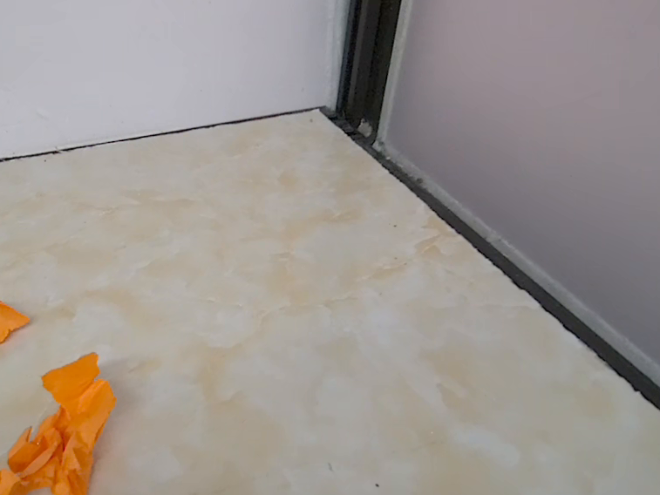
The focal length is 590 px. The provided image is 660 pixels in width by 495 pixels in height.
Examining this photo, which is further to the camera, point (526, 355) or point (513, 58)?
point (513, 58)

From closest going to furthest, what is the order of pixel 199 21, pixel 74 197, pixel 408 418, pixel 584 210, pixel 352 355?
pixel 408 418 < pixel 352 355 < pixel 74 197 < pixel 584 210 < pixel 199 21

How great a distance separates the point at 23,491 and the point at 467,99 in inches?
14.93

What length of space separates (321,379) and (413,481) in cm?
5.6

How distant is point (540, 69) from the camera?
40.0 centimetres

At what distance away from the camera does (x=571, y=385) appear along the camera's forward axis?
278mm

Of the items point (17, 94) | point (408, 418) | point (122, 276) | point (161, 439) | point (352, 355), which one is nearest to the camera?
point (161, 439)

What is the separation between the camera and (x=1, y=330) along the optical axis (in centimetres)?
24.6

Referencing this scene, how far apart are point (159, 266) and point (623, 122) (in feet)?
0.832

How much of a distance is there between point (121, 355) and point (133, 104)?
0.876 feet

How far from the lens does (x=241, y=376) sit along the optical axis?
0.255m

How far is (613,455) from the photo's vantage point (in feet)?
0.825

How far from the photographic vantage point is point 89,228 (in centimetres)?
33.1

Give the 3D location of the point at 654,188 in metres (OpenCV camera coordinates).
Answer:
(0.156, -0.026, 0.350)

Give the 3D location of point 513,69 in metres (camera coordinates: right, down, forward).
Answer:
(0.107, -0.103, 0.418)

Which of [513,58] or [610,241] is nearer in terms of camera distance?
[610,241]

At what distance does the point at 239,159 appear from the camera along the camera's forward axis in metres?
0.415

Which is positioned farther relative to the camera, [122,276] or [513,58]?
[513,58]

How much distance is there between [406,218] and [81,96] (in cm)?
26.3

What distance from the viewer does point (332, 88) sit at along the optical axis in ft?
1.790

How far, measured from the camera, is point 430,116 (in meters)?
0.492

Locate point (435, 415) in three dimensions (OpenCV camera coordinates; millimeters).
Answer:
(40, 65, 254)

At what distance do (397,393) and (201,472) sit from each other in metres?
0.091
